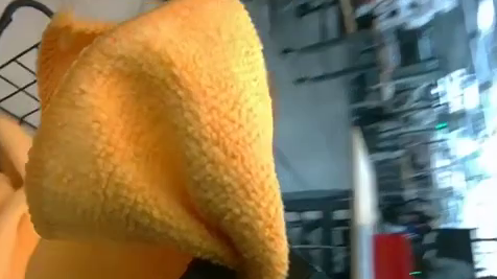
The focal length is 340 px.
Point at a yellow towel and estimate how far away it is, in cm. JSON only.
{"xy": [151, 184], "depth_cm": 8.0}
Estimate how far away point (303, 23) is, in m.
3.73
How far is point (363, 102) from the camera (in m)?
3.86
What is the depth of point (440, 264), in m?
2.78
